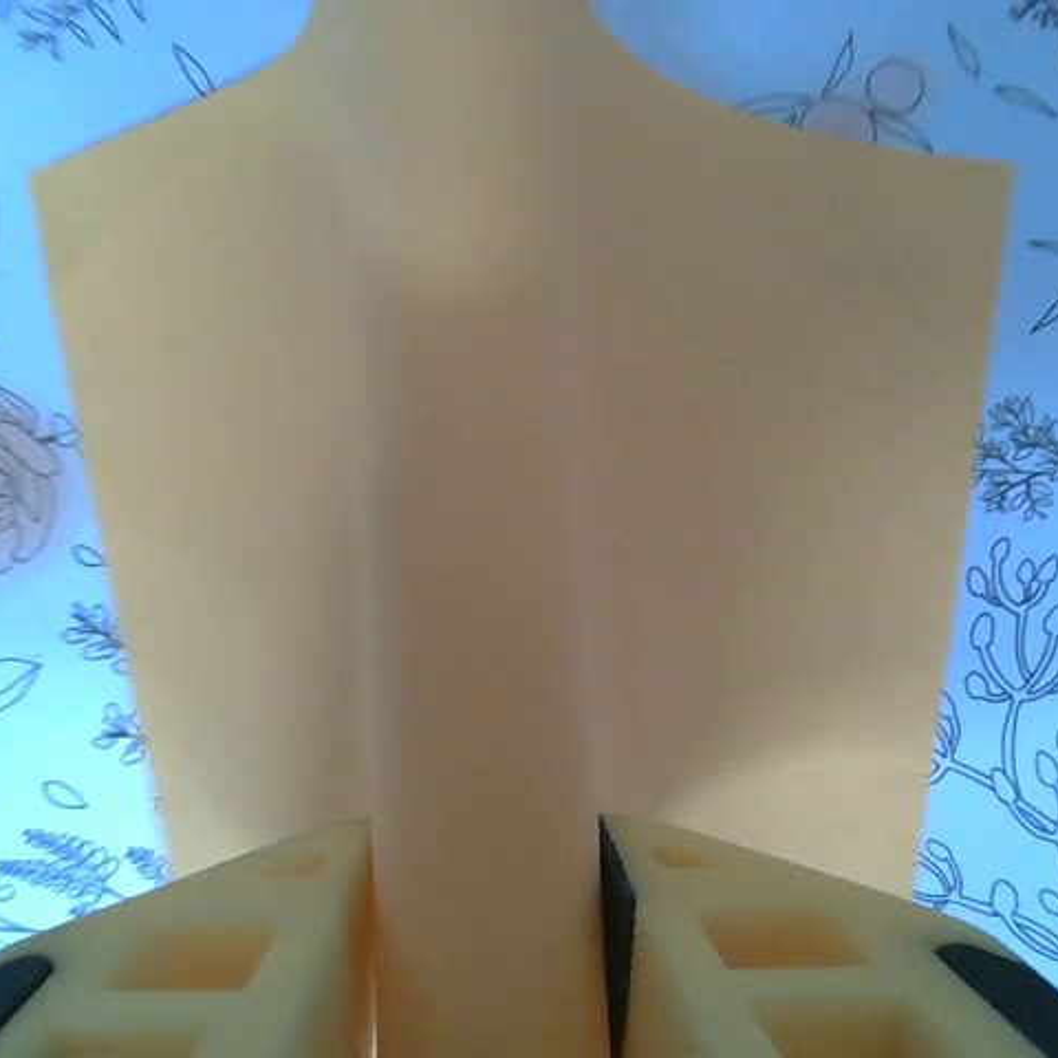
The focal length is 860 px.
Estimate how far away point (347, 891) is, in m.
0.074
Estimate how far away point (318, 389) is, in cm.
12.5
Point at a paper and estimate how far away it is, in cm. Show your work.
Pixel: (763, 296)
Edges: (86, 438), (969, 449)
Size in pixels = √((969 - 86)² + (449 - 438)²) = 883 px
Real size ≈ 13.2 cm
Distance = focal length × real size / size in pixels = 860 × 13.2 / 883 = 12.9 cm
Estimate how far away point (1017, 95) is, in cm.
12.7
